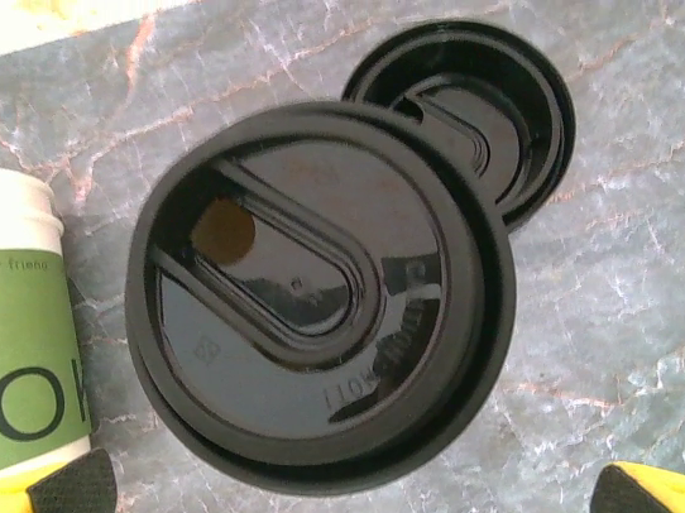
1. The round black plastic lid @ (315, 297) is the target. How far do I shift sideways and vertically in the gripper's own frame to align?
left by 0.6 cm, up by 2.9 cm
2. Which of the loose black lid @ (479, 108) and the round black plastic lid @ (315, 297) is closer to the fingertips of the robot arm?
the round black plastic lid
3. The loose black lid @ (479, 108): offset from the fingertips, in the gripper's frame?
right by 5.5 cm, up by 5.5 cm, forward by 14.9 cm
